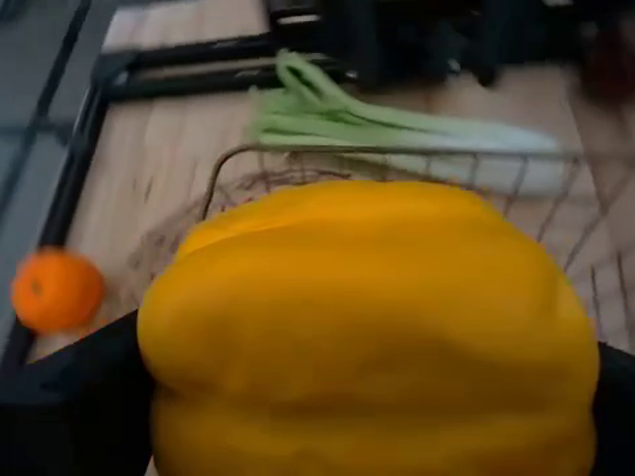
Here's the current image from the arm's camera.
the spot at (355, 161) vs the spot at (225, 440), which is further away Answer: the spot at (355, 161)
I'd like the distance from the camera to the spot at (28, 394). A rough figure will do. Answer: 5 centimetres
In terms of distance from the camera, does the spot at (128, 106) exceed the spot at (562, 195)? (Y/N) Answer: Y
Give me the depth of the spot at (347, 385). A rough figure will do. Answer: 7 centimetres
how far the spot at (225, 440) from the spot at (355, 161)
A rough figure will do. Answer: 38 centimetres
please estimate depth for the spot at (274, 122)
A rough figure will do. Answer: 45 centimetres
